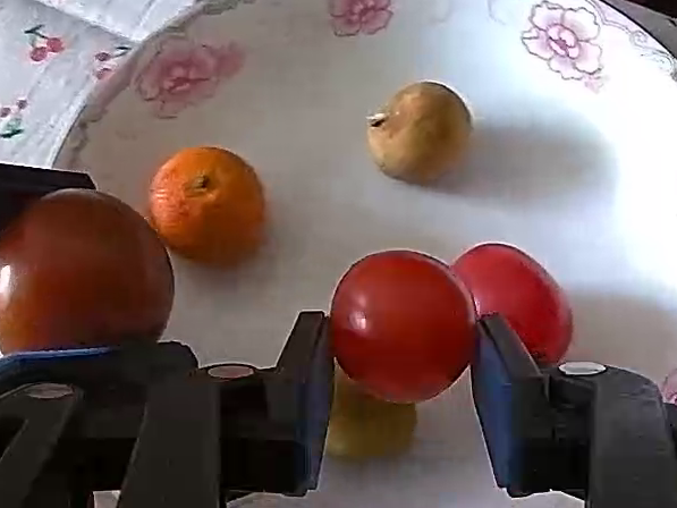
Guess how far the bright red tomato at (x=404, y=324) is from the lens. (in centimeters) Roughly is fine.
14 centimeters.
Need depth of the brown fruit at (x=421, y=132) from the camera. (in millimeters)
223 millimeters.
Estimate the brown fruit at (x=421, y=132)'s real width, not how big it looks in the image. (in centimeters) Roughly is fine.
3 centimeters.
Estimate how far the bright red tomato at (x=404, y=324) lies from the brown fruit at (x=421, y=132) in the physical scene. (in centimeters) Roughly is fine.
9 centimeters.
